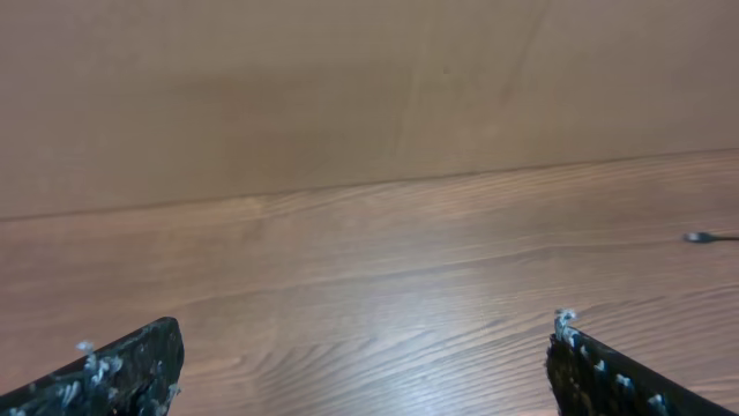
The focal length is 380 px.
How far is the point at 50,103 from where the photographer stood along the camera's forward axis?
42.9cm

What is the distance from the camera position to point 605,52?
1.578ft

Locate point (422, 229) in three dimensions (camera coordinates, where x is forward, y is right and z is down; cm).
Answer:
(61.9, 8.4, 3.4)

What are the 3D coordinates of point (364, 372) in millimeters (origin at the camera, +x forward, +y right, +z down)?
(506, -9, 222)

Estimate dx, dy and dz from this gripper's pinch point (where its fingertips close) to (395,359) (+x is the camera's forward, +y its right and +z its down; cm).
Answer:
(42.0, 3.5, 17.4)

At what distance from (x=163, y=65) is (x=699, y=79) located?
72.7cm

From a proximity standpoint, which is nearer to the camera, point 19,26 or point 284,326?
point 19,26

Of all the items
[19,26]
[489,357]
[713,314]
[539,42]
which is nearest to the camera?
[19,26]

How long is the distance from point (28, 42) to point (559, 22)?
0.56m

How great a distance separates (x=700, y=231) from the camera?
2.095 ft

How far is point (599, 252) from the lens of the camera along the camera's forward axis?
2.007 feet

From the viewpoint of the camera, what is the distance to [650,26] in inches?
17.89

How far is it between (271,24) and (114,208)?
0.44m

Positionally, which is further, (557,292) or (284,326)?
(557,292)

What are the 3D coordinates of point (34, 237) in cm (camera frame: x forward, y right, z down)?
(58.4, -52.9, 4.5)

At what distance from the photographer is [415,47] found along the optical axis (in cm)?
43.4

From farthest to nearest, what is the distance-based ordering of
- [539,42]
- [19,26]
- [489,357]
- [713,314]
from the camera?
1. [713,314]
2. [489,357]
3. [539,42]
4. [19,26]

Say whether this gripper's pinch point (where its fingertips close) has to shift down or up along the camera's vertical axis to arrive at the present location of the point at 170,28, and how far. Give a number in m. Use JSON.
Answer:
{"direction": "up", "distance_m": 0.215}

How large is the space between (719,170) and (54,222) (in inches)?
46.61

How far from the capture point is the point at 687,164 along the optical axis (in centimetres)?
71.3

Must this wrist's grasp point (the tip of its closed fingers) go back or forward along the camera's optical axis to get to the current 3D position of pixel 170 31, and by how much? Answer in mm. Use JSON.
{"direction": "forward", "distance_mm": 280}

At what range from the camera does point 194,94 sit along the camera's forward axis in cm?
44.6

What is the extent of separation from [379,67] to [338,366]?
39.2cm

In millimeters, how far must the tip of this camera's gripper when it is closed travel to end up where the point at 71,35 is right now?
448

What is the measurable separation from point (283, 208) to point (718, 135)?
31.76 inches

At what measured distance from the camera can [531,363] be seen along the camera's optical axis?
20.49 inches
